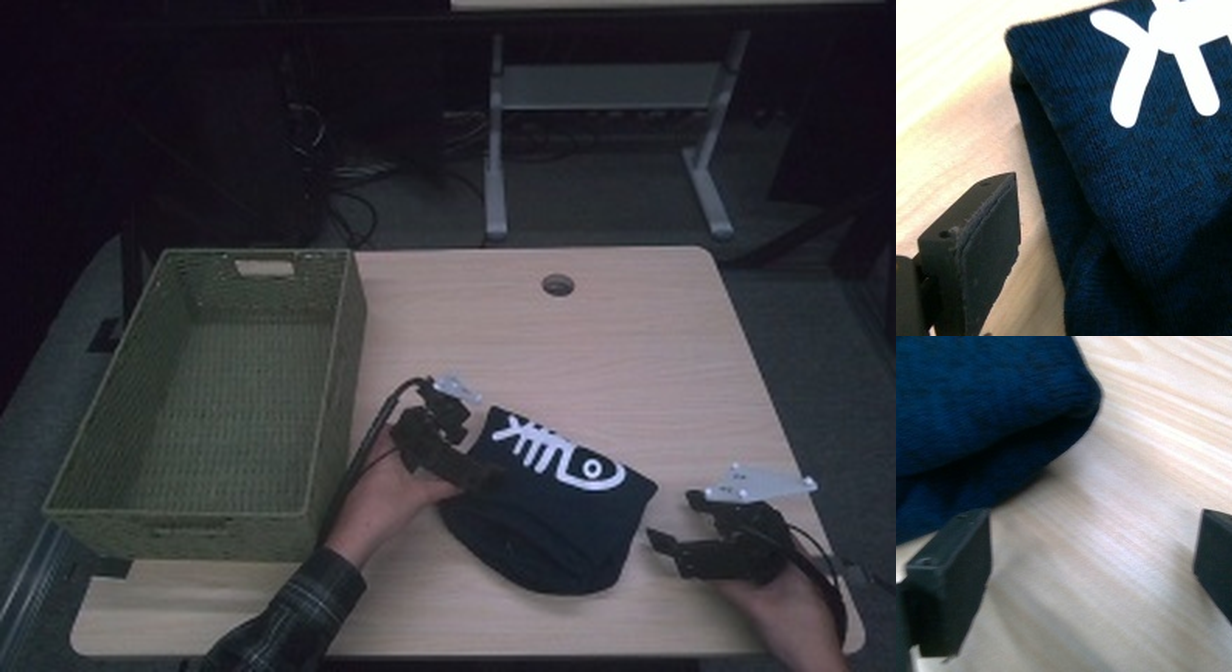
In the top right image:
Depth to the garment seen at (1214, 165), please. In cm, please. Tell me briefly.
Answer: The camera sees the garment seen at (1214, 165) at a depth of 9.6 centimetres.
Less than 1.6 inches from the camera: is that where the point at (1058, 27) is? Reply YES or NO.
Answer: NO
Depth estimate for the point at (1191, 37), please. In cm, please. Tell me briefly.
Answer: The point at (1191, 37) has a depth from the camera of 11.6 centimetres.
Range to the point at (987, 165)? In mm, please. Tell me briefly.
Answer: The range from the camera to the point at (987, 165) is 137 millimetres.
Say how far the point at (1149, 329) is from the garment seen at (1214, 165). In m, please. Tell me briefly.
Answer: The distance of the point at (1149, 329) from the garment seen at (1214, 165) is about 0.051 metres.
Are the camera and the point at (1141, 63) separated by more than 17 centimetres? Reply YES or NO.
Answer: NO
